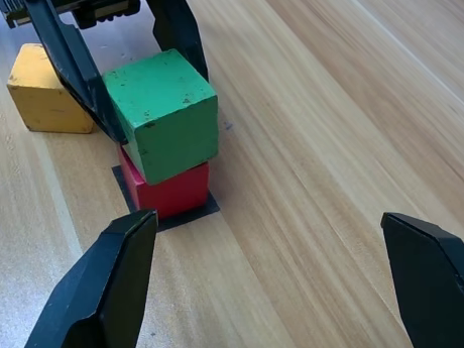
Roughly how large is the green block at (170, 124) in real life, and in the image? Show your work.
Real span ≈ 5.5 cm
Opposite edges: (148, 58), (186, 169)
Apparent span = √((186 − 148)² + (169 − 58)²) = 117 px
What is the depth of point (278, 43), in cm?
33.5
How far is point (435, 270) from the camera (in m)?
0.097
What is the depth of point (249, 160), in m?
0.264
